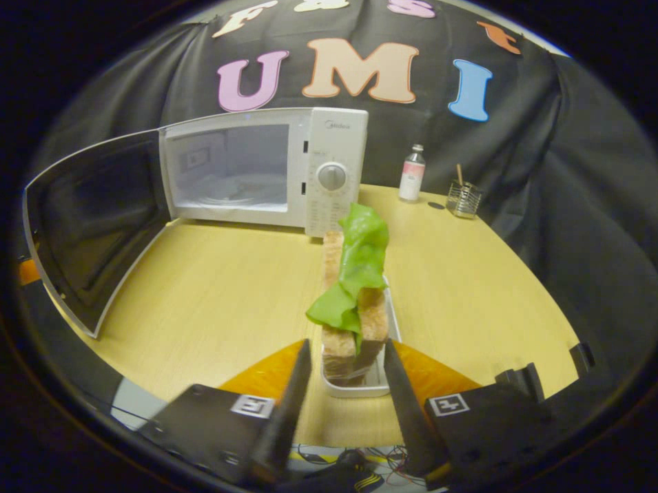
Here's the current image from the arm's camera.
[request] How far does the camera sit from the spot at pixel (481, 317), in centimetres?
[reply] 24.3 cm.
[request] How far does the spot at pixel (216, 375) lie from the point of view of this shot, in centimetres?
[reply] 16.4 cm.
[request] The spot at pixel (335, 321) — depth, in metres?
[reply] 0.115 m.
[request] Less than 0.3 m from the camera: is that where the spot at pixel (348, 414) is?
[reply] Yes.
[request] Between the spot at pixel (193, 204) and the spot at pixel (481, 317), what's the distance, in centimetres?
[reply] 58.2 cm.
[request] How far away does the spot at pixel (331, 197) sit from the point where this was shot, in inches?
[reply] 13.6 in.
